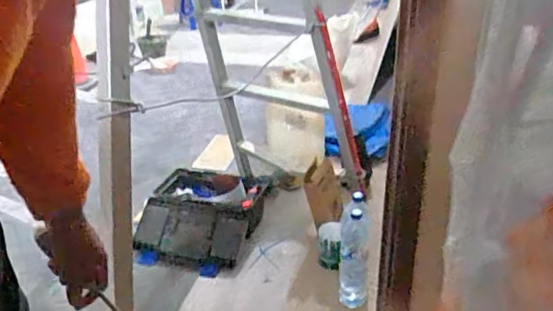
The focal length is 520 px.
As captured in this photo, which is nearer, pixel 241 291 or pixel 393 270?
pixel 393 270

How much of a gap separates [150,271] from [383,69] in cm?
171.4

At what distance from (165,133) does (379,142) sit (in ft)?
3.708

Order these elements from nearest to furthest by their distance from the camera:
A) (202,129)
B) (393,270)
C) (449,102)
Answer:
(449,102) → (393,270) → (202,129)

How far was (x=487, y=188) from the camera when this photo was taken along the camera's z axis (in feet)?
1.164

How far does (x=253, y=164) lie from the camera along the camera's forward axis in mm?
2054

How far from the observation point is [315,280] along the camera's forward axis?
1.678m

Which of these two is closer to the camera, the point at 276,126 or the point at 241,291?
the point at 241,291

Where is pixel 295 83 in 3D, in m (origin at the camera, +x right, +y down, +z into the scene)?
(0.080, -0.306, 2.194)

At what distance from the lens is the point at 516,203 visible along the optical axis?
32.7cm

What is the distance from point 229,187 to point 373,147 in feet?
3.018

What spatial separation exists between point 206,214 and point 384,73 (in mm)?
1408

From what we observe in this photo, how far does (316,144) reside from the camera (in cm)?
208.8

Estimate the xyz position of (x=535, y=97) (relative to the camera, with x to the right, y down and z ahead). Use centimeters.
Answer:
(14.7, -3.3, 29.5)

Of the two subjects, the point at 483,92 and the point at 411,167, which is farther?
the point at 411,167

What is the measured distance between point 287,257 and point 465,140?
144.5 centimetres

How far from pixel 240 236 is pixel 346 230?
45.5 cm

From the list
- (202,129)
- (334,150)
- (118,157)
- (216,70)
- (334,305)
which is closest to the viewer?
(118,157)

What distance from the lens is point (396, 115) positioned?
1.052 metres

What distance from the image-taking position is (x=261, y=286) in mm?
1696

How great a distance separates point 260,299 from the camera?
166.2 cm

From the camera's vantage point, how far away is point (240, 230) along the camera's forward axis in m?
1.846

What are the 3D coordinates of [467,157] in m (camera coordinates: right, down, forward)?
(0.138, 0.001, 0.374)
